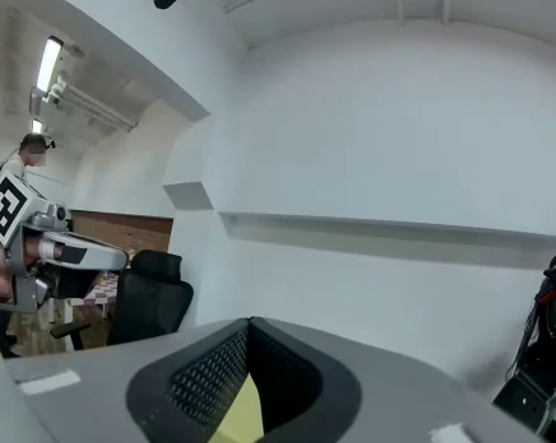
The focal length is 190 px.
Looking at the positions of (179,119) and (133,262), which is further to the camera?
(179,119)

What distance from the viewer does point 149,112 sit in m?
2.231

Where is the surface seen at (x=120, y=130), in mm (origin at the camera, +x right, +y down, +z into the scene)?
(-2903, -1754, 2708)

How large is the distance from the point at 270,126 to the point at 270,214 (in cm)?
59.3

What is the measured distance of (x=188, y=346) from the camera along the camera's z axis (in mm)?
71

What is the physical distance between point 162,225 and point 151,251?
680 mm

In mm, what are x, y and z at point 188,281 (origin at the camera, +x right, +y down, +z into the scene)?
(-575, 395, 1123)

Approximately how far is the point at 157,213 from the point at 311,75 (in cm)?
168.4

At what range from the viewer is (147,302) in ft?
3.137

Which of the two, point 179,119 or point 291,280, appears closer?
point 291,280

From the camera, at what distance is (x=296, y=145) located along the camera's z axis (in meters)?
1.067

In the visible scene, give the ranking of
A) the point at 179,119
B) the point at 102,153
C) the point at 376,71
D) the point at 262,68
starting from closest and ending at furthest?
1. the point at 376,71
2. the point at 262,68
3. the point at 179,119
4. the point at 102,153

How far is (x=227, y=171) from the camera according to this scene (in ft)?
4.041

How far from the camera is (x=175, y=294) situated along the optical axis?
39.86 inches

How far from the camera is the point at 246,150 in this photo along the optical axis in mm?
1205

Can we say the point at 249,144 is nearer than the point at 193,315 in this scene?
No

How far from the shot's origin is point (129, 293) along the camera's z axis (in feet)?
3.122

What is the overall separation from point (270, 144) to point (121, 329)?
1.468 meters

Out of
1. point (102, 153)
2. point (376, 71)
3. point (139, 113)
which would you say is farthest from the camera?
point (102, 153)

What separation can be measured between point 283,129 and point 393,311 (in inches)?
46.22

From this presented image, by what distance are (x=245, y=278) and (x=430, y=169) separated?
1.170 metres

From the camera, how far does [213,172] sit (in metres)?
1.130

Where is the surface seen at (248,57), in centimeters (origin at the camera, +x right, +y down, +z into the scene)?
(-24.2, -155.6, 148.5)
